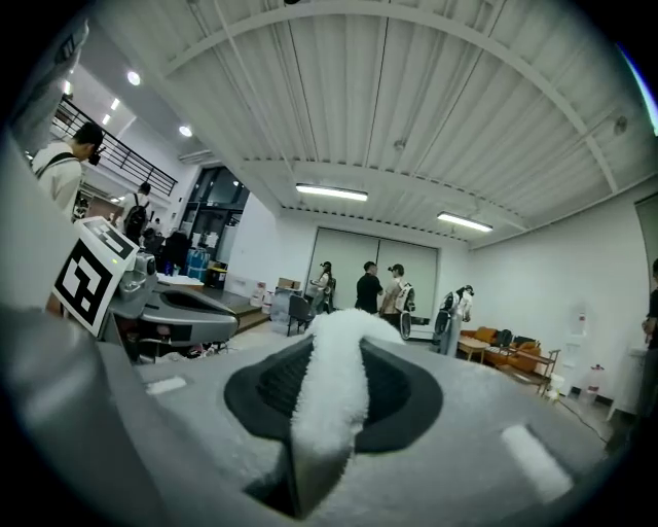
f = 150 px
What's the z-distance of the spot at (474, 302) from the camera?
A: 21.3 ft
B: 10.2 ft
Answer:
B
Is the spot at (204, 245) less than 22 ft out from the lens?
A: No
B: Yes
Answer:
B
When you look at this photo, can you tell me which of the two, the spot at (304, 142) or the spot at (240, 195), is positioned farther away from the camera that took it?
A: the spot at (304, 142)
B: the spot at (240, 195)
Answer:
B
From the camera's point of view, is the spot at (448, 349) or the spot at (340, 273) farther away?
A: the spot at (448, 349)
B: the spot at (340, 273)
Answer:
B
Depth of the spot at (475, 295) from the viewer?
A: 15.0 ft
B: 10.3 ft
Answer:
B
